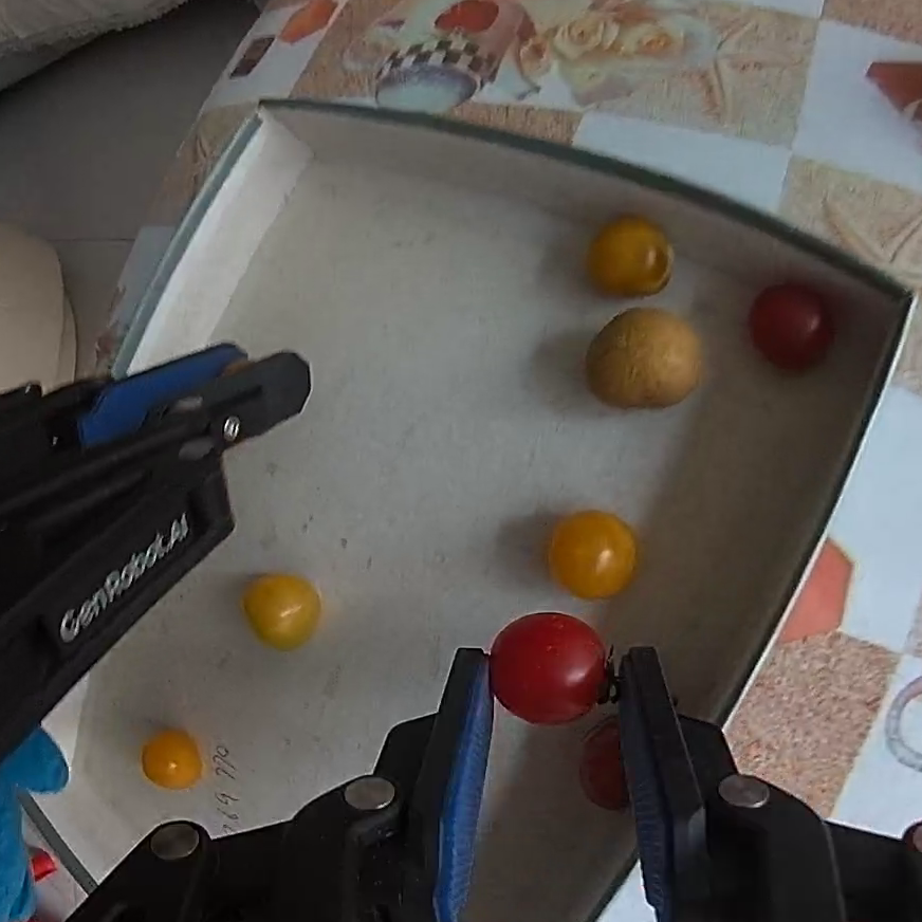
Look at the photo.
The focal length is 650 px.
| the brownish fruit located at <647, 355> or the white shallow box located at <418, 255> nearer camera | brownish fruit |
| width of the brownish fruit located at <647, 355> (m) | 0.026 |
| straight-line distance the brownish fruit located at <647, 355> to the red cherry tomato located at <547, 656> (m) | 0.068 |
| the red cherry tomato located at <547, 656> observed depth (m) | 0.123 |
